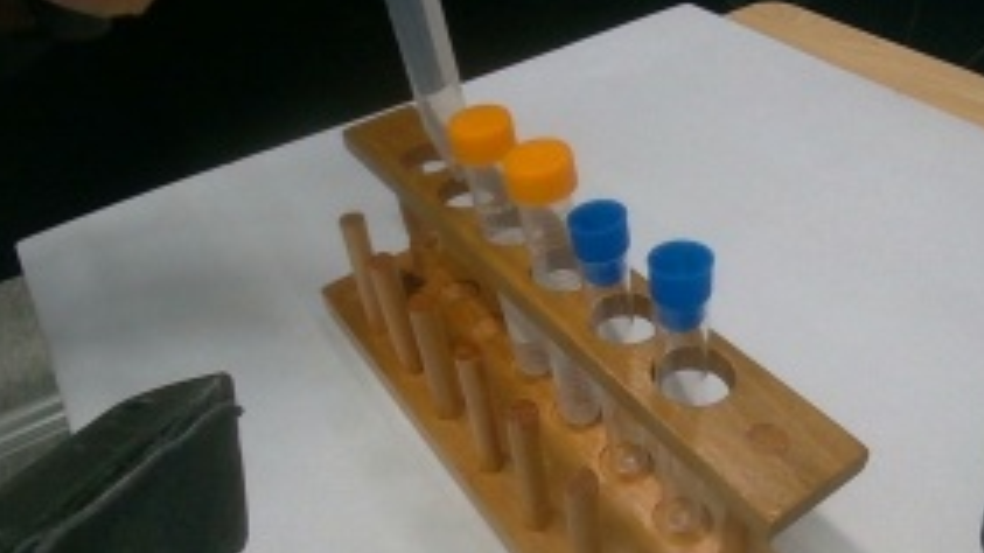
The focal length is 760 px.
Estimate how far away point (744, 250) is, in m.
0.381
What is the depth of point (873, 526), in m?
0.267
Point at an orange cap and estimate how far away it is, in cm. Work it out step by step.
Pixel: (537, 162)
Edge pixels: (506, 173), (576, 173)
Size in pixels = 576 - 506 = 70 px
Real size: about 2.0 cm
Distance from the camera = focal length * real size / size in pixels = 760 * 2.0 / 70 = 21.7 cm
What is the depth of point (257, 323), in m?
0.368
